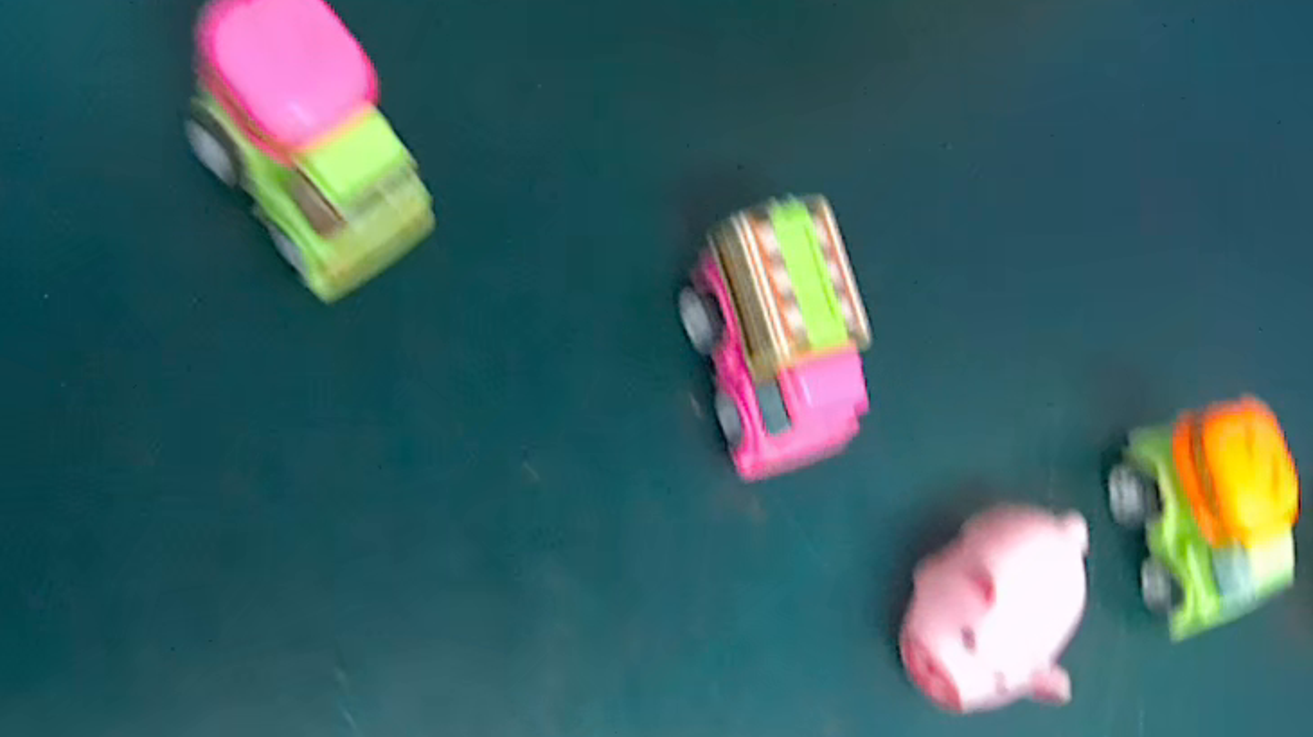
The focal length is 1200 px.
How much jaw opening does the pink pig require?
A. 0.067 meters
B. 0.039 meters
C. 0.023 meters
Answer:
B
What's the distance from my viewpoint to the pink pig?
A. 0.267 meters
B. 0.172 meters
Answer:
A
